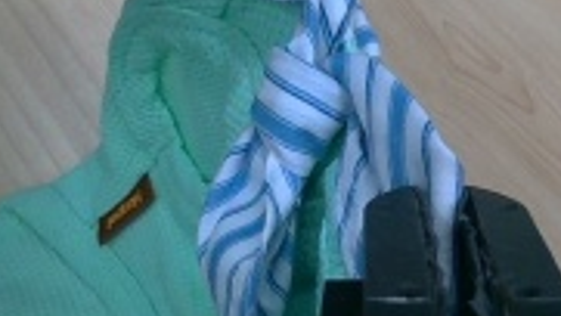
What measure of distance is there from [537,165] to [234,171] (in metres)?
0.20

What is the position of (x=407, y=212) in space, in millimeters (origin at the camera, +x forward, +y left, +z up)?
(85, -16, -7)

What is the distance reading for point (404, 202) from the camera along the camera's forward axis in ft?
0.28

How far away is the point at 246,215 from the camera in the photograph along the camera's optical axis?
0.11 m

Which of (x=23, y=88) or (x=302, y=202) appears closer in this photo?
(x=302, y=202)

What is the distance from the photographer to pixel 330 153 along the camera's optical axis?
0.11 metres

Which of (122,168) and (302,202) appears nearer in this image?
(302,202)

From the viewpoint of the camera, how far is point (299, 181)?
110mm

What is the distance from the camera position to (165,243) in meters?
0.25

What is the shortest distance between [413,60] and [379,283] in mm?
246

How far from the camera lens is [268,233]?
4.08 inches

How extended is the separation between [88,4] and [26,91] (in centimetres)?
5.1

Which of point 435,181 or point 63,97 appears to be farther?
point 63,97

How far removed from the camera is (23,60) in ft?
1.00

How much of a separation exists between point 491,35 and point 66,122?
19.1 cm

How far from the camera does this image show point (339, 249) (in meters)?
0.10

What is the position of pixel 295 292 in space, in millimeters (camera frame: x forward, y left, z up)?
(112, -3, -22)
